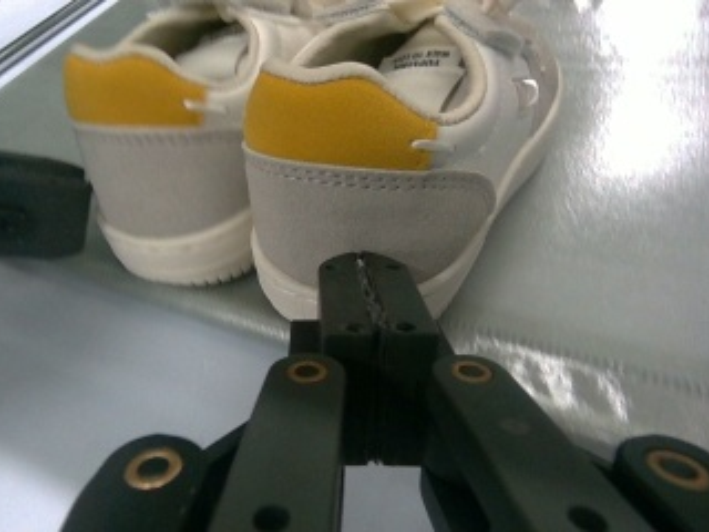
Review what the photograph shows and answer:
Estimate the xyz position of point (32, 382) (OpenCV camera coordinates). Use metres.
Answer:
(-0.102, 0.037, 0.144)

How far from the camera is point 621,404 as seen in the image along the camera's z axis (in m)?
0.122

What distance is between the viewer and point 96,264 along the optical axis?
17.0cm

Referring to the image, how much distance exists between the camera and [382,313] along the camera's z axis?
0.255ft

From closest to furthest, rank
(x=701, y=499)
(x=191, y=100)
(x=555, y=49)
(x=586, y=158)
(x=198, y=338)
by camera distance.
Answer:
(x=701, y=499), (x=191, y=100), (x=198, y=338), (x=586, y=158), (x=555, y=49)

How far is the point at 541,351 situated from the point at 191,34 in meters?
0.131

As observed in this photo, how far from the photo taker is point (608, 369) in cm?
12.8

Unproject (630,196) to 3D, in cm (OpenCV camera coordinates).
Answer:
(9.0, -2.3, 16.4)

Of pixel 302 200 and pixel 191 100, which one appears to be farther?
pixel 191 100

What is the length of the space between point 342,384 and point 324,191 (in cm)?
3.7

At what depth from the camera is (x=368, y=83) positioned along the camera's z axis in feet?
0.256

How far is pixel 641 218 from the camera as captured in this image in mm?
158

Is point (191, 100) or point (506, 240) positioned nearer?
point (191, 100)

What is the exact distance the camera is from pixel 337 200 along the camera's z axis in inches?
3.46

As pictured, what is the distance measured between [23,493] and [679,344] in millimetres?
178

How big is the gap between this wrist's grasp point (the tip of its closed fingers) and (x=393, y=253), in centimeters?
1.9

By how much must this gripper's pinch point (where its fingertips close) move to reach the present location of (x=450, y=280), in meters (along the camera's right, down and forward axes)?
(0.022, -0.003, 0.001)

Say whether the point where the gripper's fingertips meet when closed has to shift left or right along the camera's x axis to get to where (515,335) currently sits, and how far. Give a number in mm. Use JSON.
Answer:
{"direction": "right", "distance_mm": 44}

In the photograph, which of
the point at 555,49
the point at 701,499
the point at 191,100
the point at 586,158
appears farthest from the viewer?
the point at 555,49

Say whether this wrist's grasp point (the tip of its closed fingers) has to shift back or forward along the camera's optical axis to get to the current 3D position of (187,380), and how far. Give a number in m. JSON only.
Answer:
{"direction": "forward", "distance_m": 0.026}

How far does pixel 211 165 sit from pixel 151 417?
0.074 meters

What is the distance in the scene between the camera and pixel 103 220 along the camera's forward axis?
0.490 feet

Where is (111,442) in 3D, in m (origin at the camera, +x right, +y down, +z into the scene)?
(-0.068, 0.049, 0.129)

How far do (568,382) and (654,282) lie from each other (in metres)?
0.043

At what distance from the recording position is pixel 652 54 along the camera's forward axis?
0.693ft

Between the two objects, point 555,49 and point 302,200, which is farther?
point 555,49

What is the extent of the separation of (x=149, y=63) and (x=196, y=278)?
0.211 ft
